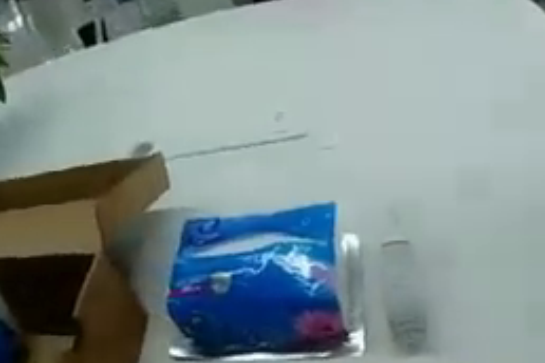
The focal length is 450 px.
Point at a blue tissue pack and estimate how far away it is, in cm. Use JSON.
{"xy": [260, 294], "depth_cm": 30.3}
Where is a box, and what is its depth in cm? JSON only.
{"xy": [30, 235], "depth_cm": 37.4}
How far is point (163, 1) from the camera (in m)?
3.749
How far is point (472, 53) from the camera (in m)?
0.646
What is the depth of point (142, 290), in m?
0.394
